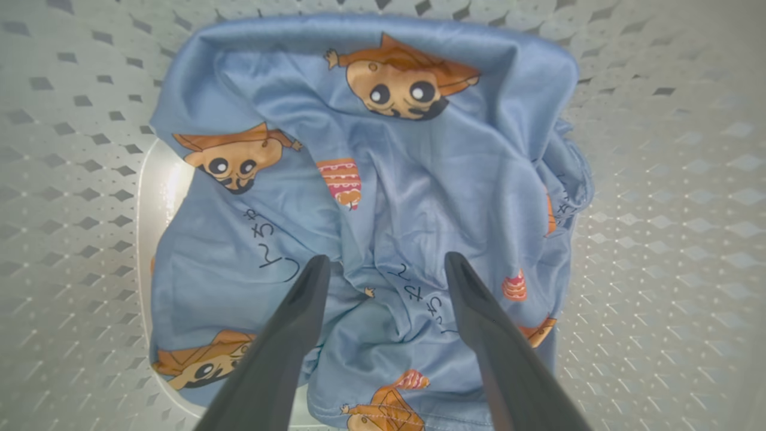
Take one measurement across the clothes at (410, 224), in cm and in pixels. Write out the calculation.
True span ≈ 20.7 cm
Opposite edges: (174, 215), (573, 231)
Span in pixels = √((573 - 174)² + (231 - 215)²) = 399 px
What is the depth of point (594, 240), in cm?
17.5
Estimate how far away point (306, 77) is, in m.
0.11
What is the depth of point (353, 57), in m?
0.11
